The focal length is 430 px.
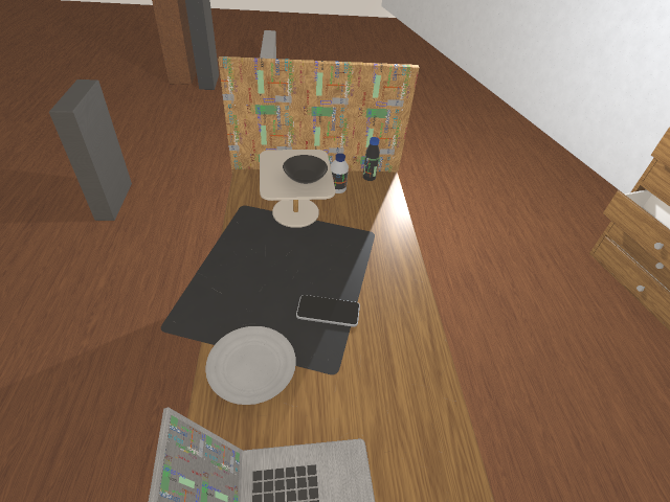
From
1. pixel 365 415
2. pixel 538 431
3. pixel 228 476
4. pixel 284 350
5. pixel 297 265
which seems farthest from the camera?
pixel 538 431

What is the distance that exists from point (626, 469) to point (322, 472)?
124.1 centimetres

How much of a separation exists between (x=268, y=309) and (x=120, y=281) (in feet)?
3.719

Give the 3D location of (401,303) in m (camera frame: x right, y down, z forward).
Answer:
(0.164, 0.131, 1.061)

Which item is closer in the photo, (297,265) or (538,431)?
(297,265)

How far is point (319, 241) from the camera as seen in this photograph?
3.948 feet

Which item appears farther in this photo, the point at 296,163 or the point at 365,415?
the point at 296,163

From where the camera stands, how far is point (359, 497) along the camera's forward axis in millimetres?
734

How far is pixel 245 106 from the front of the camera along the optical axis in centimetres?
130.7

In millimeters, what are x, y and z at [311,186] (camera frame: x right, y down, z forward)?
(-62, -171, 1139)

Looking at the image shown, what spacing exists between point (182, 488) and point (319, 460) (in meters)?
0.256

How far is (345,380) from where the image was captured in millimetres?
903

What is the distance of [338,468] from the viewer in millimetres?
765

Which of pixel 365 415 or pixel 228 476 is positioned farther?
pixel 365 415

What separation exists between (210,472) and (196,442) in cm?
5.4

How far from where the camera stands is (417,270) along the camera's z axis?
3.762 ft

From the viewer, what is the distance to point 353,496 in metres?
0.734

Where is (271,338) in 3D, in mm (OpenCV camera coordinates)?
(-140, 193, 949)

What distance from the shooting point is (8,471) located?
4.271 feet

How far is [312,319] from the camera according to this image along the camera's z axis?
1.000 metres

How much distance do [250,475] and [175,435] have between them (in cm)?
19.2

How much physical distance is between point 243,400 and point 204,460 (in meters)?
0.178

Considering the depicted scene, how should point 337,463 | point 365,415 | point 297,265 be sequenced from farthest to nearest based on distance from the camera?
point 297,265 > point 365,415 > point 337,463
